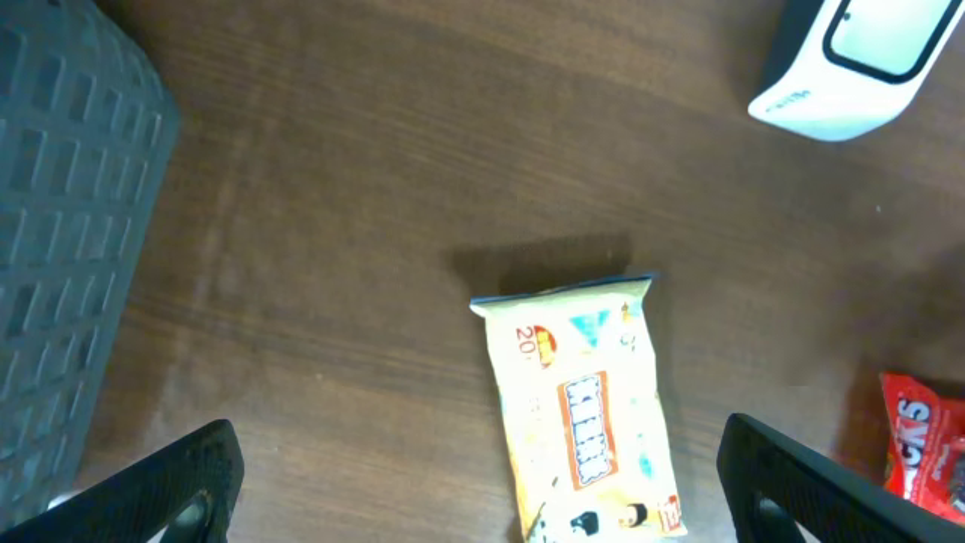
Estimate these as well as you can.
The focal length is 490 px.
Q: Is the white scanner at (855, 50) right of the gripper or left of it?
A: right
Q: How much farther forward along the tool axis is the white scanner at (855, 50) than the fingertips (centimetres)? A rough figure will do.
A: approx. 29 centimetres
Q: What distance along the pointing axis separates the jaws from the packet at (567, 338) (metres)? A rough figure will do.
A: approx. 0.22 metres
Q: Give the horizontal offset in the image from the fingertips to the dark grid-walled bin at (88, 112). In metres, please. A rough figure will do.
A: left 0.20 metres
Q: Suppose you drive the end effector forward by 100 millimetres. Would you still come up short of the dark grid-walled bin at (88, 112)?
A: yes
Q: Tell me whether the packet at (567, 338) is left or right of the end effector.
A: right
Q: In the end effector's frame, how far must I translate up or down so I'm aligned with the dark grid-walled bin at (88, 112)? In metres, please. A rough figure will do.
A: up 0.04 metres
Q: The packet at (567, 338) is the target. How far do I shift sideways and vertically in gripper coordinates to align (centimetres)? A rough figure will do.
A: right 6 centimetres, down 12 centimetres
